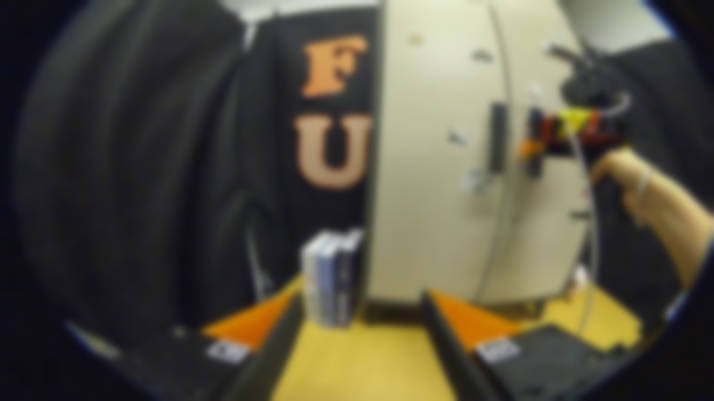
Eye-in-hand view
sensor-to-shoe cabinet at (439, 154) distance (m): 0.41
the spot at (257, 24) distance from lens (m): 0.78
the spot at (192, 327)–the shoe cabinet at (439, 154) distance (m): 1.14
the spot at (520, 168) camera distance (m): 0.37
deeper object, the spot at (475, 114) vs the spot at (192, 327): spot at (192, 327)
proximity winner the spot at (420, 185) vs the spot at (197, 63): spot at (420, 185)
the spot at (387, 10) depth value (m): 0.35
